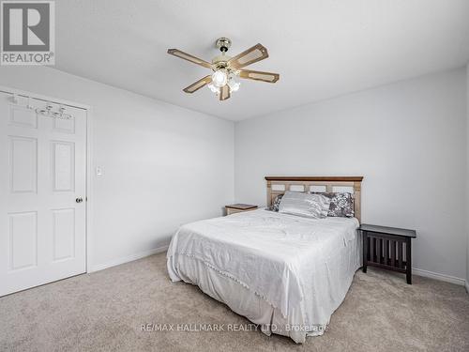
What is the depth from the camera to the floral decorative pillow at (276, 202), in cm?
379.0
